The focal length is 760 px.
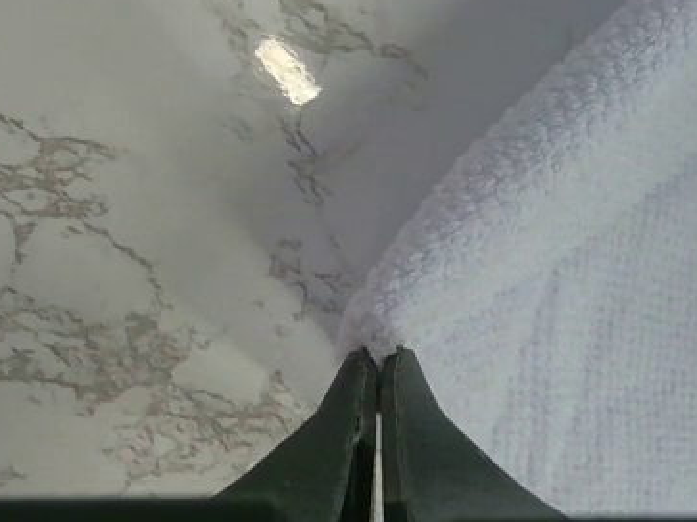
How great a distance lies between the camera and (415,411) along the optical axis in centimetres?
10.6

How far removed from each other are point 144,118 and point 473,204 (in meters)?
0.081

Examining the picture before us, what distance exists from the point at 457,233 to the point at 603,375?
0.370 ft

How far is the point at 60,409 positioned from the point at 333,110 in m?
0.102

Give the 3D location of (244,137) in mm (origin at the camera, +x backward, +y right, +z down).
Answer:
(-192, -26, -31)

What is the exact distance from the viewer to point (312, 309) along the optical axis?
211mm

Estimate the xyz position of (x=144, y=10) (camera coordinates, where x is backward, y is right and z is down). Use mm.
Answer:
(-176, -47, -58)

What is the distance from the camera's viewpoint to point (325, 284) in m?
0.211

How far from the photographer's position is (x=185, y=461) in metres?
0.206

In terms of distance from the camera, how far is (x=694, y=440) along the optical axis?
27.0cm

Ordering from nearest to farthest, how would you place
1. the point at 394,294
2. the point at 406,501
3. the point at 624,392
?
1. the point at 406,501
2. the point at 394,294
3. the point at 624,392

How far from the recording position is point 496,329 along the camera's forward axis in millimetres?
220

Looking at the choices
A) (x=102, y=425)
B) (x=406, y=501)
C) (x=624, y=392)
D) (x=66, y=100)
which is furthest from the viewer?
(x=624, y=392)

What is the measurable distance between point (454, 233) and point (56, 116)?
9.3cm

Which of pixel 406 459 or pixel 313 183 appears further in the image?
pixel 313 183

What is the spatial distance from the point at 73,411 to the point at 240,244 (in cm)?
5.9

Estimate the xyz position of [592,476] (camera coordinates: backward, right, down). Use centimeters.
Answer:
(-25.4, 8.4, 7.4)

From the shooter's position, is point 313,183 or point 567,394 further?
point 567,394

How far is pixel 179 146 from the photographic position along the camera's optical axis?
0.186 meters

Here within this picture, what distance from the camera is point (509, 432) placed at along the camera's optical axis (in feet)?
0.766

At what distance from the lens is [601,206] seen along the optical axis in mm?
222

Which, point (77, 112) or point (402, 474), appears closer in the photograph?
point (402, 474)
